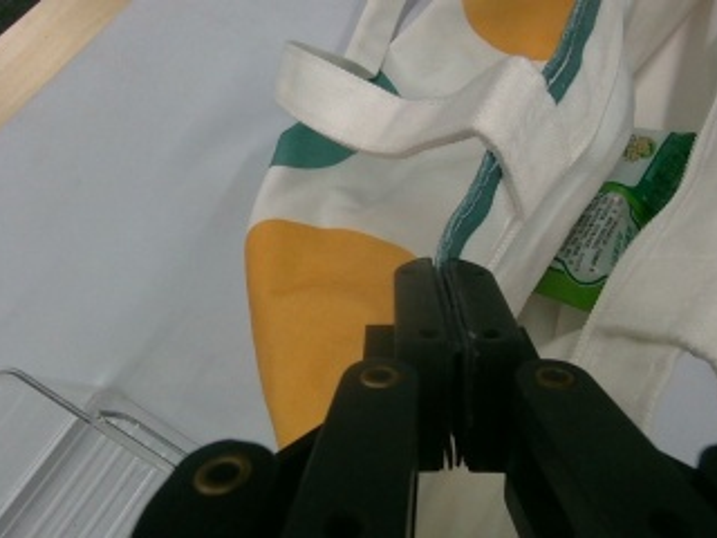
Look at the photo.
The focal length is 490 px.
What's the range from the camera to the green packet at <601, 225>, in cm? Answer: 22.2 cm
Order pixel <207, 28> and pixel <79, 359> by distance to the camera: which is closest? Answer: Pixel <79, 359>
checking depth order, pixel <45, 400> or pixel <290, 34> nearer the camera? Answer: Pixel <45, 400>
How far into the scene is pixel <144, 323>, counting from the camera, in cm? Answer: 27.1 cm
Between pixel <45, 400> and the green packet at <601, 225>, what's the distance, in cm? Answer: 28.9 cm
What's the distance between pixel <290, 34> and pixel <79, 359>, in cm? Answer: 23.6 cm
depth of pixel <238, 227>
Answer in cm. Answer: 28.8 cm
Estimate how far from the lens pixel <28, 140> is. Answer in cm. Answer: 30.4 cm
